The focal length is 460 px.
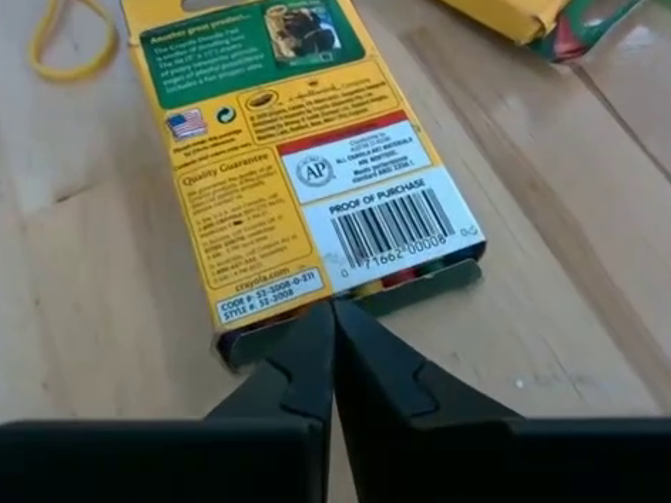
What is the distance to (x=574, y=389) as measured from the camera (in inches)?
4.63

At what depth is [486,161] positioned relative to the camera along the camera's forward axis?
140 millimetres

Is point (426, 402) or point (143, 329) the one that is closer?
point (426, 402)

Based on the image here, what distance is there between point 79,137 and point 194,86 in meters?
0.04

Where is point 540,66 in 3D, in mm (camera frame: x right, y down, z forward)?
(66, -60, 154)

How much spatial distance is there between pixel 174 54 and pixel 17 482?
5.02 inches

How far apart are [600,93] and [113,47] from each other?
15.9 cm

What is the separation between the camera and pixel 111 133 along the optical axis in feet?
0.45

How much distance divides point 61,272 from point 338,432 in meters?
0.09

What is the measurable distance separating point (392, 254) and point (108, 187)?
0.278 feet

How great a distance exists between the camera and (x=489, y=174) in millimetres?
139

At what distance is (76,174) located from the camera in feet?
0.43

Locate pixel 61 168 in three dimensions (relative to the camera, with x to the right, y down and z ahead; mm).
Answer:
(-83, -25, 133)

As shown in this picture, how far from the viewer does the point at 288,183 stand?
0.391 feet

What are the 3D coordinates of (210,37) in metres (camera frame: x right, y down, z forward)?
(-0.038, -0.064, 0.136)

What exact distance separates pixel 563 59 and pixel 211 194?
0.11m

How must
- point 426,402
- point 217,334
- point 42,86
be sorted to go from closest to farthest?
1. point 426,402
2. point 217,334
3. point 42,86

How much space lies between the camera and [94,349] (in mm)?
115

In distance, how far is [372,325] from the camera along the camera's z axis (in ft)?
0.30

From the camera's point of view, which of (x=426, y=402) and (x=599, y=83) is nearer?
(x=426, y=402)

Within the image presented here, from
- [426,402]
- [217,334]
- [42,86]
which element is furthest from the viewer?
[42,86]

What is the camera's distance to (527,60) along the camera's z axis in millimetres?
155
